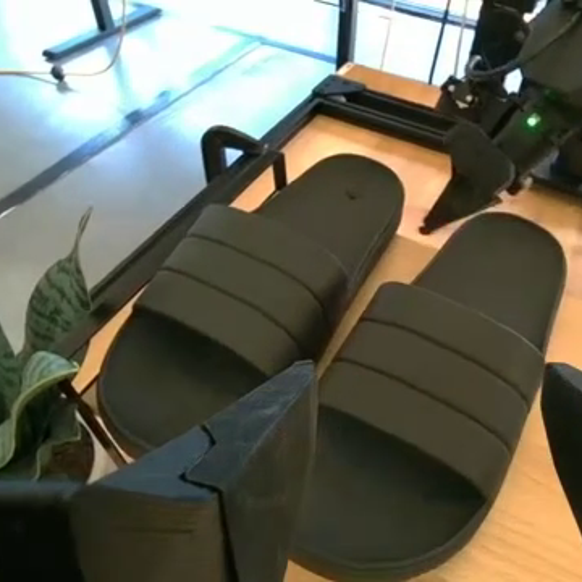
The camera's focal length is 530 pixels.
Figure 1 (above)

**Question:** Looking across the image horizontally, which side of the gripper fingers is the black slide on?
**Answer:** right

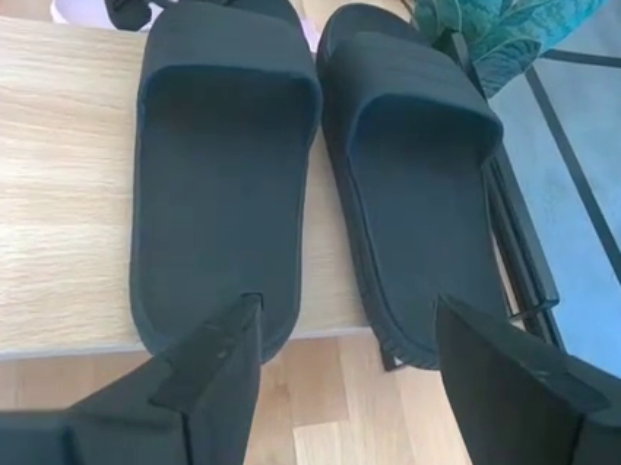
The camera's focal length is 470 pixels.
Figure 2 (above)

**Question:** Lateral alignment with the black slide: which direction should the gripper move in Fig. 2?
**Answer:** right

